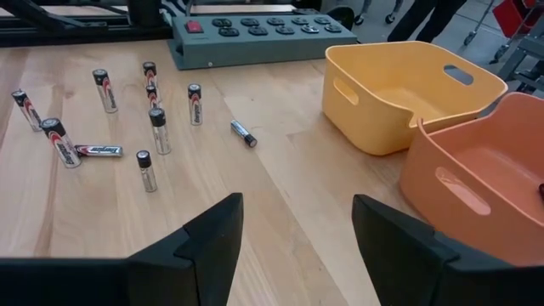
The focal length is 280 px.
How far into the scene is the point at <465, 119>, counting from the camera?
(A) 161 mm
(B) 315 mm
(C) 617 mm
-> (B)
I'd like the distance from the camera to the point at <254, 29>.
(A) 454 mm
(B) 734 mm
-> (A)
The point at <84, 164> and the point at <236, 235>: which of them is farther from the lens?
(A) the point at <84, 164>
(B) the point at <236, 235>
-> (A)
I'd like the distance from the camera to the point at <290, 143>.
(A) 696 mm
(B) 1512 mm
(C) 321 mm
-> (C)
Depth reading at the point at <397, 68>?
(A) 653 mm
(B) 1025 mm
(C) 416 mm
-> (C)
I'd like the distance from the camera to the point at <365, 222>.
(A) 93 mm
(B) 32 mm
(C) 65 mm
(D) 45 mm
-> (A)
